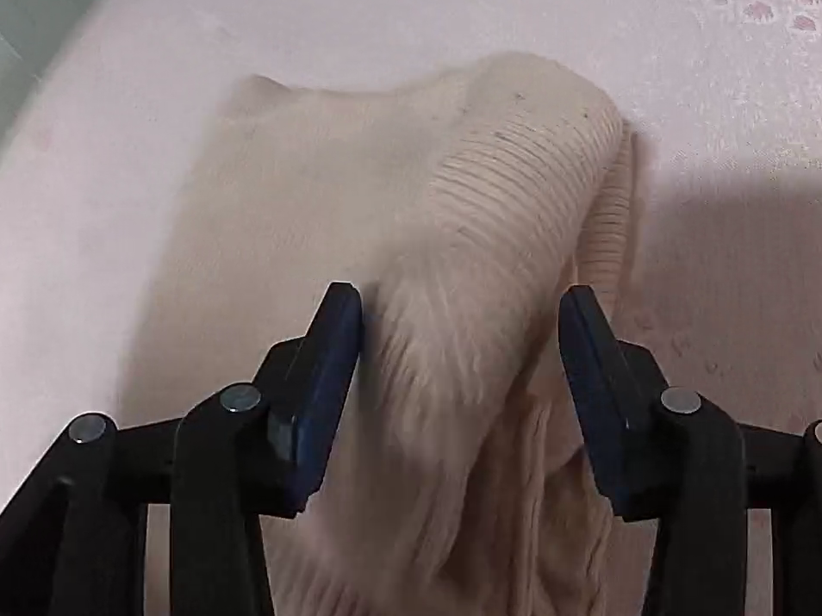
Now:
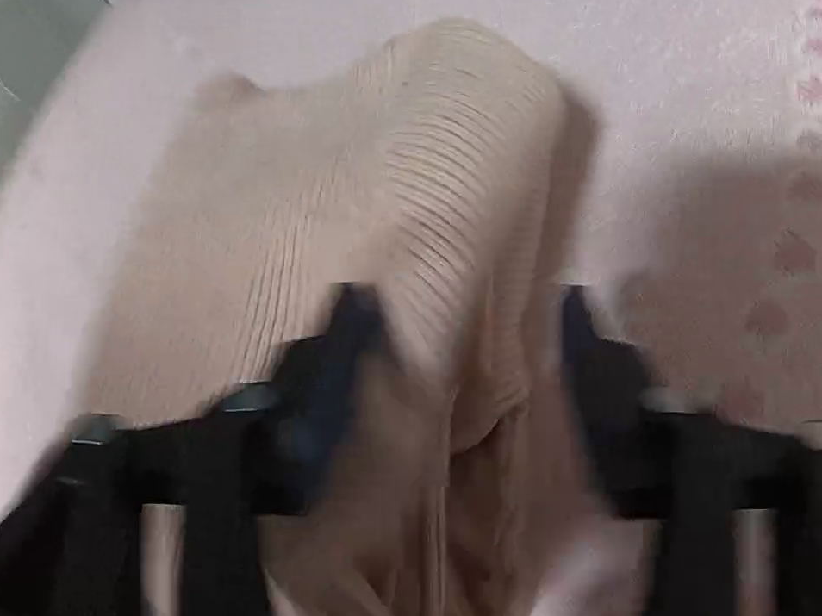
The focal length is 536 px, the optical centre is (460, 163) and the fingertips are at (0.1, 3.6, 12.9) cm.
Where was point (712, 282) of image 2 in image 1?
[780, 323]
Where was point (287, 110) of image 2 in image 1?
[338, 118]
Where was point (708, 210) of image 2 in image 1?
[776, 256]
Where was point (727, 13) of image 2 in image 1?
[796, 64]
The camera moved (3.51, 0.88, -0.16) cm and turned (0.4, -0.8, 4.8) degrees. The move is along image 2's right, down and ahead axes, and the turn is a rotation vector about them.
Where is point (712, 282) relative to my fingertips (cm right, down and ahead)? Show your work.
Same point in image 1: (780, 323)
Lens distortion: too large to triangulate
Depth by eye ~ 14.3 cm
Right of the camera ~ 7.4 cm
Down from the camera ~ 3.5 cm
Offset = (right, down, depth) - fingertips = (7.4, 3.5, 14.3) - (0.1, 3.6, 12.9) = (7.3, -0.1, 1.4) cm
Is that point where the fingertips would close? no
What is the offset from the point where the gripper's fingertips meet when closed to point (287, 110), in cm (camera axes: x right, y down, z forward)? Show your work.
Same point in image 1: (338, 118)
Lens distortion: too large to triangulate
Depth by eye ~ 28.5 cm
Right of the camera ~ -9.6 cm
Down from the camera ~ -3.0 cm
Offset = (right, down, depth) - fingertips = (-9.6, -3.0, 28.5) - (0.1, 3.6, 12.9) = (-9.7, -6.6, 15.6) cm
Is that point where the fingertips would close? no
